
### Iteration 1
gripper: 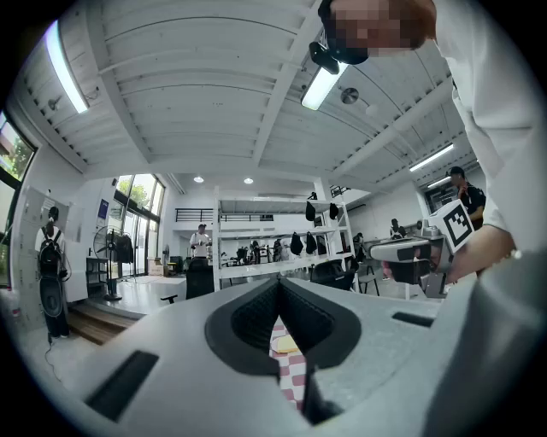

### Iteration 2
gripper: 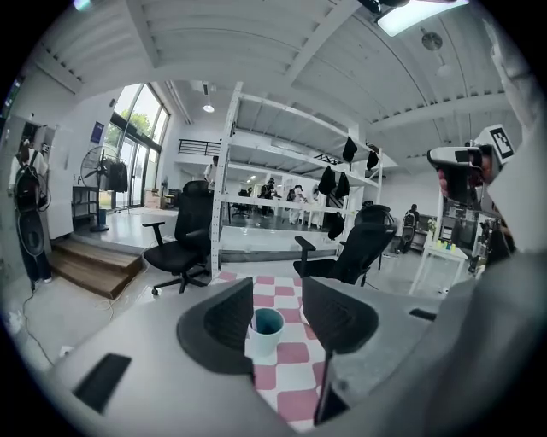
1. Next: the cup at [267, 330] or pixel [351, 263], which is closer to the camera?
The nearer one is the cup at [267, 330].
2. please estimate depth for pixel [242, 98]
Looks like 0.77 m.
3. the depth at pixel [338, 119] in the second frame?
It's roughly 1.81 m from the lens.
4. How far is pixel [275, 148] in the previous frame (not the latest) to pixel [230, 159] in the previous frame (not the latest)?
I get 0.79 m.
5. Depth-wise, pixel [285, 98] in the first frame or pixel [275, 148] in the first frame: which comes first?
Pixel [285, 98] in the first frame, by the look of it.
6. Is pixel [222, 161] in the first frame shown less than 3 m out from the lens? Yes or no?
yes
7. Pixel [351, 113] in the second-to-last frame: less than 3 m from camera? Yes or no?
yes
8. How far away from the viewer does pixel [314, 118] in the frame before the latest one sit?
1.47 m.
